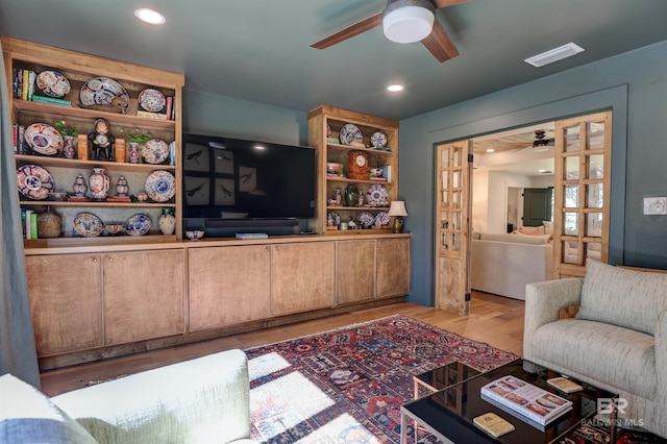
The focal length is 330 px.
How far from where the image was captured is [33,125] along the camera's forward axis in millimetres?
2596

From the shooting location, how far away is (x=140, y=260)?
2691mm

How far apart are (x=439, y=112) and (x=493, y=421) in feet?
11.5

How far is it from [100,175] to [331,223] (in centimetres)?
241

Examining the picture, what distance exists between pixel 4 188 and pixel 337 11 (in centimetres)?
227

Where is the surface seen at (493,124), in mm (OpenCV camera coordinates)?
(1668, -1016, 3479)

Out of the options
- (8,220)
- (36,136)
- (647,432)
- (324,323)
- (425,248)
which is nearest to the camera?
(647,432)

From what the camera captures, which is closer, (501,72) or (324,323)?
(501,72)

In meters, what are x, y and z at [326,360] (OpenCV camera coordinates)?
(-0.05, 1.08, 2.60)

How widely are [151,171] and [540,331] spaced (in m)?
3.43

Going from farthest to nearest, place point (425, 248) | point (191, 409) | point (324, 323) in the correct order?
1. point (425, 248)
2. point (324, 323)
3. point (191, 409)

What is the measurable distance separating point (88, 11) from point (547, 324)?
3537 millimetres

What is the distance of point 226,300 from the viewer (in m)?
3.09

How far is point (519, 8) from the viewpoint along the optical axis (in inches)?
78.6

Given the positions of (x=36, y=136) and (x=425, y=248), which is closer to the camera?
(x=36, y=136)

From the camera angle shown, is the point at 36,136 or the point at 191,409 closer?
the point at 191,409

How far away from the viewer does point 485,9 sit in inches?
78.7

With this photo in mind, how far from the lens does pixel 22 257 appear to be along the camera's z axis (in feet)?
6.89

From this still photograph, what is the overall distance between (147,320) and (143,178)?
4.29 feet

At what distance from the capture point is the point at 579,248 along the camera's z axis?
2.88 meters

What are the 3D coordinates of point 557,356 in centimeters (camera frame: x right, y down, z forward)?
(139, 84, 208)

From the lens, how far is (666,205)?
7.87 feet

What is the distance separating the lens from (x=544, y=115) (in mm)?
3070
